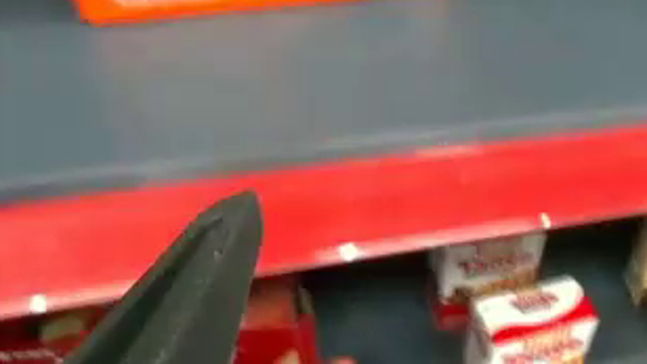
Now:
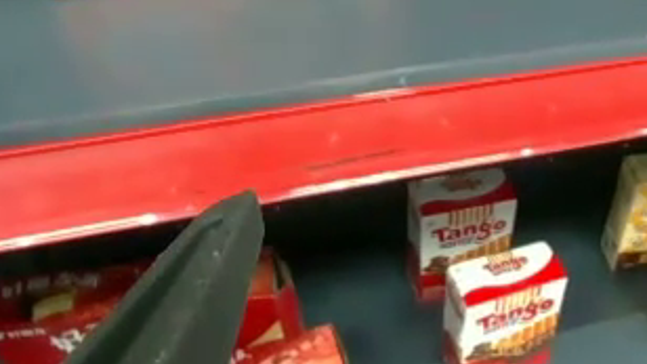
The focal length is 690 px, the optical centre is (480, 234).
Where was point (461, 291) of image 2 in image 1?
[488, 329]
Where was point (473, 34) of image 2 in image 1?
[541, 86]
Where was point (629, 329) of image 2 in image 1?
out of view
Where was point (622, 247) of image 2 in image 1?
out of view
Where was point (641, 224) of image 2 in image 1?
out of view
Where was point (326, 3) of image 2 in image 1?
[383, 44]
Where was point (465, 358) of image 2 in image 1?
out of view
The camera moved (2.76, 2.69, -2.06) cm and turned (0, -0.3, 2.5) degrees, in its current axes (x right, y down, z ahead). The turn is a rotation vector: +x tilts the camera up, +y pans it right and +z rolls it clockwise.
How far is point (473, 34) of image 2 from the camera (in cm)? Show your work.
In image 1: (541, 86)
Lens distortion: small
With the camera's turn undone = (541, 86) rotated by (0, 0.3, -2.5) degrees = (538, 83)
Parallax in x = 538 - 473 = 65 px
Pixels from centre = 538 - 480 = 58 px
Depth = (focal length × move right - pixels from centre × move ahead) / parallax = (690 × 2.76 - 58 × (-2.06)) / 65 = (1904.4 - (-119.48)) / 65 = 2023.88 / 65 = 31.1 cm
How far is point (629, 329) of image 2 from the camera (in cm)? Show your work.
In image 1: out of view, so can't triangulate
Depth by eye ≈ 69.0 cm
